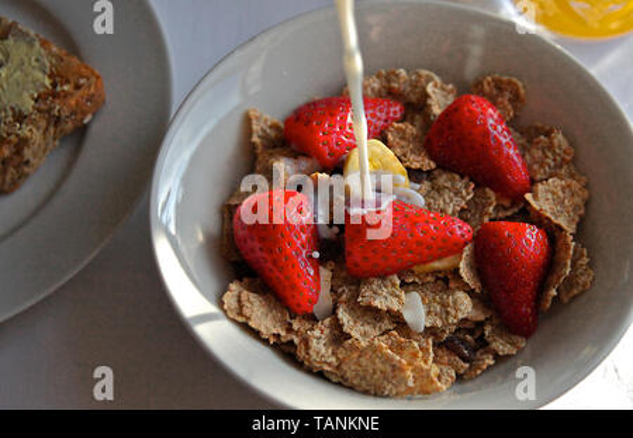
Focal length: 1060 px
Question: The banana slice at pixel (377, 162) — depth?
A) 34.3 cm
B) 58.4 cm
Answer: A)

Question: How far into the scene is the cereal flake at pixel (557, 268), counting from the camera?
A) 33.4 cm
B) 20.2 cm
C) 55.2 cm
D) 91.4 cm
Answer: A)

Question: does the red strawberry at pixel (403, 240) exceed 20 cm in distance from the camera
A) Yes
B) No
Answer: A)

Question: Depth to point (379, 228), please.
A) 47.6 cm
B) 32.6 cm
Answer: B)

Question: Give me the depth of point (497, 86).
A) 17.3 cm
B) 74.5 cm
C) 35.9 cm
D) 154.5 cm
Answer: C)

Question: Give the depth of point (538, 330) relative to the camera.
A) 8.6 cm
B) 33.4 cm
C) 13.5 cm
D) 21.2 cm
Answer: B)

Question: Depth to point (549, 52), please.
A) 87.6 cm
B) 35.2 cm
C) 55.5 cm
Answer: B)

